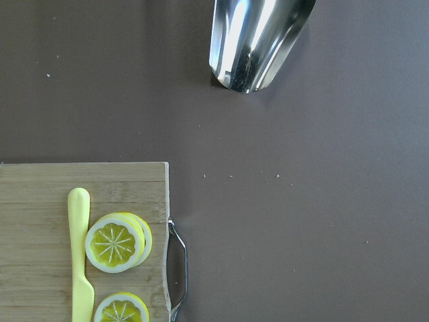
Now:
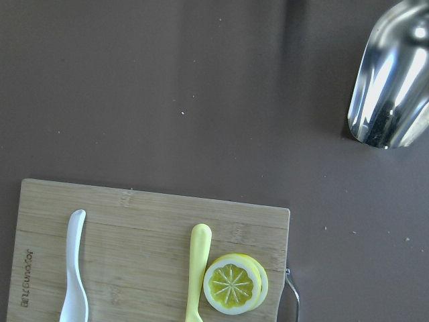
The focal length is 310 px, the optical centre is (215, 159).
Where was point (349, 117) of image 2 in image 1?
[211, 64]
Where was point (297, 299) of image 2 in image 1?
[184, 247]
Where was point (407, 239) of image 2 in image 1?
[278, 175]
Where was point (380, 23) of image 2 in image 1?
out of view
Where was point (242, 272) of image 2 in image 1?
[123, 229]
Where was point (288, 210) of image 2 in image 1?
[166, 163]
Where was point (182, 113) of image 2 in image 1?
[48, 75]
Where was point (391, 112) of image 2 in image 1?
[249, 55]
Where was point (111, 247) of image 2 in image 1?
out of view
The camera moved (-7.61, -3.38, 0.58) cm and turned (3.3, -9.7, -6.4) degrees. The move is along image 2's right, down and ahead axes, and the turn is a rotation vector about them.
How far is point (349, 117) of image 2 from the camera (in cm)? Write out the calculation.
Same point in image 1: (211, 64)
Lens distortion: small
Corrected for the turn = (211, 64) rotated by (-3.3, 9.7, 6.4) degrees = (273, 85)
Parallax in x = 273 - 349 = -76 px
Pixels from centre = 273 - 215 = 58 px
Depth = (focal length * move right - pixels from centre * move ahead) / parallax = (310 * (-7.61) - 58 * 0.58) / (-76) = (-2359.1 - 33.64) / (-76) = -2392.74 / (-76) = 31.5 cm
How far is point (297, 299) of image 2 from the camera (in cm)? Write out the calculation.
Same point in image 1: (184, 247)
Lens distortion: small
Corrected for the turn = (184, 247) rotated by (-3.3, 9.7, 6.4) degrees = (226, 265)
Parallax in x = 226 - 297 = -71 px
Pixels from centre = 226 - 215 = 11 px
Depth = (focal length * move right - pixels from centre * move ahead) / parallax = (310 * (-7.61) - 11 * 0.58) / (-71) = (-2359.1 - 6.38) / (-71) = -2365.48 / (-71) = 33.3 cm
